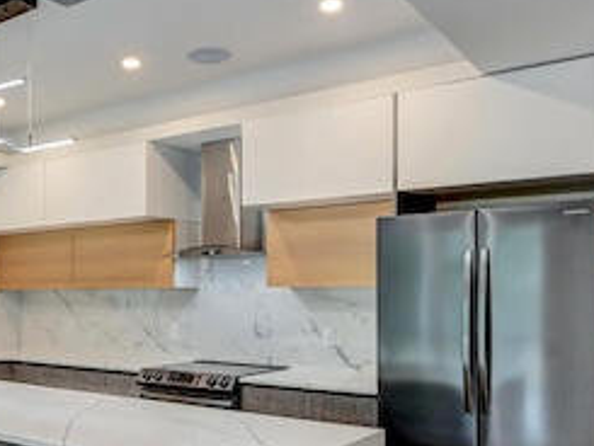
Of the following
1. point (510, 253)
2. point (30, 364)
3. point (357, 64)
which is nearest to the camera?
point (510, 253)

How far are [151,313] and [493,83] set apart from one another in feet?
9.04

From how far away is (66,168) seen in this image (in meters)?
4.87

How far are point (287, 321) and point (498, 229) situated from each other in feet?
5.49

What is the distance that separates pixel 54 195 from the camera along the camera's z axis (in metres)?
4.89

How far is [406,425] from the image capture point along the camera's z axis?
330 cm

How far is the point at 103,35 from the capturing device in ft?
11.4

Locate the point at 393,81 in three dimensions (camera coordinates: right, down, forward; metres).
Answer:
(0.45, -0.70, 3.88)

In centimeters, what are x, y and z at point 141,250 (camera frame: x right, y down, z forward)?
(-108, 19, 478)

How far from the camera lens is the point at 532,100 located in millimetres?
3442

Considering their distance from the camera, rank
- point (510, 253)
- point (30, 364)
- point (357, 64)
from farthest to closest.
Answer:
point (30, 364) > point (357, 64) > point (510, 253)

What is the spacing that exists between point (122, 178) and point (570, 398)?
2.91m

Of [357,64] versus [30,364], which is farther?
[30,364]

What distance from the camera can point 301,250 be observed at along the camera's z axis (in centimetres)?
411

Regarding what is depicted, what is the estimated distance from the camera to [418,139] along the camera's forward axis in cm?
368

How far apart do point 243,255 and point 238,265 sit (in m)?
0.25

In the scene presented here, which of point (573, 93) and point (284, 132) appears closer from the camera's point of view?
point (573, 93)

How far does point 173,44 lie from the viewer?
145 inches

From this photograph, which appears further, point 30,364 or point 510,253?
point 30,364

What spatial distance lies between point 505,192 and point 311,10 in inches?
51.1

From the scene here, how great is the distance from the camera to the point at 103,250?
4.92 m

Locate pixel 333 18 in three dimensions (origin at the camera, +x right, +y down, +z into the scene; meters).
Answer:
(0.13, -0.93, 3.49)

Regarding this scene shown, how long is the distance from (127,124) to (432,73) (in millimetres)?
2056
